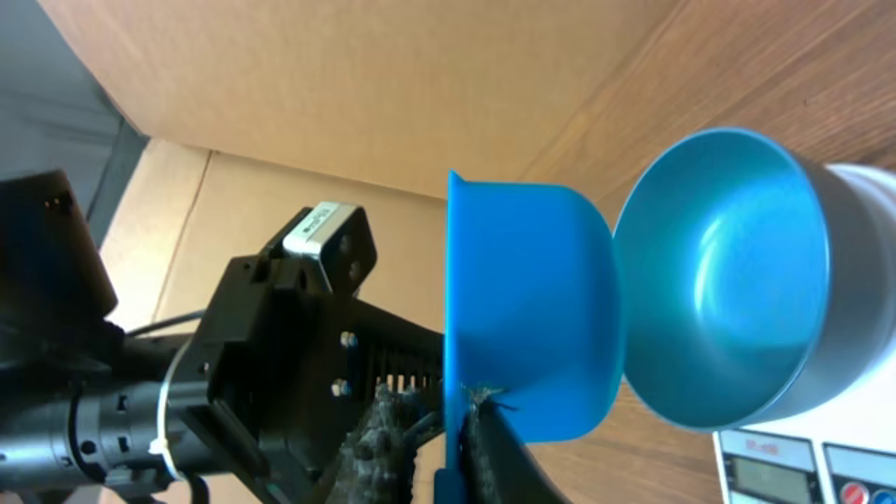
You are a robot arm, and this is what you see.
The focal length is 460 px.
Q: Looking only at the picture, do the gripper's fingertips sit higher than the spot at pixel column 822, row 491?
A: Yes.
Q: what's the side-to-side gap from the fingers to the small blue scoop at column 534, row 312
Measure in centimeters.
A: 2.1 cm to the right to line up with the small blue scoop at column 534, row 312.
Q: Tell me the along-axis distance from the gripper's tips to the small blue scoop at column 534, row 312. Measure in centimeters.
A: About 2.1 cm along the axis.
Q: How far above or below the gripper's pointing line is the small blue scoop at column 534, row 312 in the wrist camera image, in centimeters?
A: Go 1.2 cm up.
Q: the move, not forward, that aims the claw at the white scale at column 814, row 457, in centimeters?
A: Move 20.5 cm to the right and 13.7 cm down.
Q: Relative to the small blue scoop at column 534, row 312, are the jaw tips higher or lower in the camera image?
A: The jaw tips are lower in the camera image.
